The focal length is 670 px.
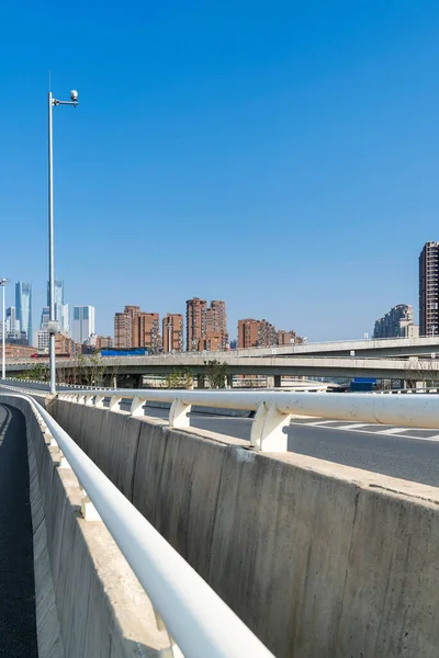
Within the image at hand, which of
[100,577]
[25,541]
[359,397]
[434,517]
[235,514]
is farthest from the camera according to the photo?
[25,541]

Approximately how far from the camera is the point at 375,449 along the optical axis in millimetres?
12305

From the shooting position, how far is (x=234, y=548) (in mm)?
4383

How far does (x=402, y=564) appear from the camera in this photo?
2668 mm

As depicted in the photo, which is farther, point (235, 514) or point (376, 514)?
point (235, 514)

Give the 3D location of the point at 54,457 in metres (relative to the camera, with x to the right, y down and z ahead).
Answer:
(-1.86, 1.46, 7.52)

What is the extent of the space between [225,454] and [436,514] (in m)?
2.56

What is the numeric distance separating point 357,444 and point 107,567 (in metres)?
10.7

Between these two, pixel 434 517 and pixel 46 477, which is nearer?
pixel 434 517

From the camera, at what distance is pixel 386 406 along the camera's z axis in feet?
11.3

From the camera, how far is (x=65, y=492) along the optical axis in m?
5.45

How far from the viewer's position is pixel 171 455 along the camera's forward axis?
264 inches

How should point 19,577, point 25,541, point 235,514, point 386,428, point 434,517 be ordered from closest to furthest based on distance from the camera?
point 434,517, point 235,514, point 19,577, point 25,541, point 386,428

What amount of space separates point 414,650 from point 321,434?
13.9m

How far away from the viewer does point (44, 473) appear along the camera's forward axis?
9.13 metres

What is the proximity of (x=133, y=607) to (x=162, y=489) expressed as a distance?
413cm

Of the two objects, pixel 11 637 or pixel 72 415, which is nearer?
pixel 11 637

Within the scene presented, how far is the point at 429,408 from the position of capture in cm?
310

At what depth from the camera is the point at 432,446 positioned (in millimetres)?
12594

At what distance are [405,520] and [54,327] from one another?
22.5 meters

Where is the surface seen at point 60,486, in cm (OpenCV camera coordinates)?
(-141, 140, 593)

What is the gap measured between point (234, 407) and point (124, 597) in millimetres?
2774

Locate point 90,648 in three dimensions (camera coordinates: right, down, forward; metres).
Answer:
(-0.60, 1.50, 3.12)
